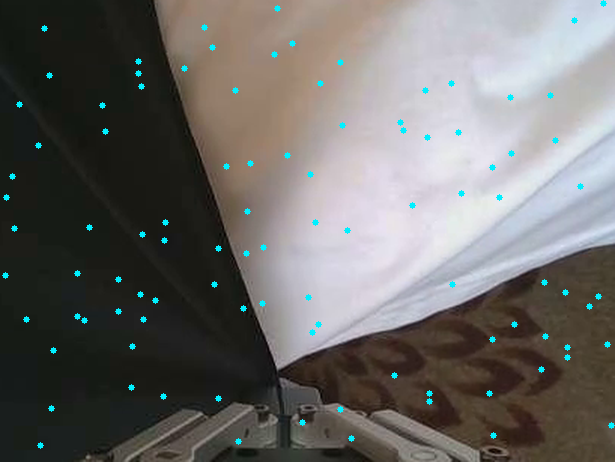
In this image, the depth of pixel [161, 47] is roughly 250 millimeters.
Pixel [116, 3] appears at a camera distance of 241 millimeters.
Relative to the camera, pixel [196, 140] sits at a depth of 256 millimeters.
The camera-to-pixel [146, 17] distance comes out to 245 millimeters.
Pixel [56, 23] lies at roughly 231 millimeters from the camera.
